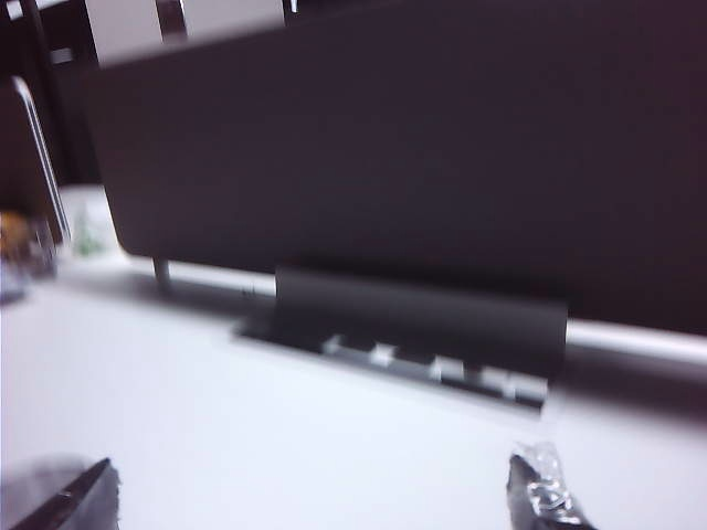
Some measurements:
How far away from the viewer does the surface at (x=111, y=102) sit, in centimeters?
Close to 77.2 centimeters.
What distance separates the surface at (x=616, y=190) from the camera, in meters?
Looks like 0.429 meters.
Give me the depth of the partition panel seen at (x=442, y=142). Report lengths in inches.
The partition panel seen at (x=442, y=142) sits about 19.7 inches away.
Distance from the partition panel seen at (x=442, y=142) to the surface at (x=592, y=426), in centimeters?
I get 28.6 centimeters.
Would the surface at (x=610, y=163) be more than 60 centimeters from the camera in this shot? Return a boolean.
false
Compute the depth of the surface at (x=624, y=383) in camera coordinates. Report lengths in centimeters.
Around 43.7 centimeters.
